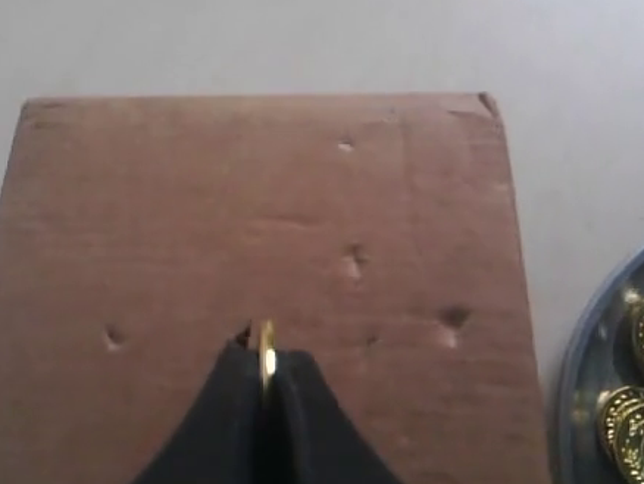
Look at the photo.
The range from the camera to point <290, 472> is 8.5 centimeters.
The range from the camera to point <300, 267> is 17.4 centimeters.
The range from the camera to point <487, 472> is 15.2 centimeters.
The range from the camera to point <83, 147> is 19.3 centimeters.
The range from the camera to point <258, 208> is 18.2 centimeters.
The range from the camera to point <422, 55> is 32.8 centimeters.
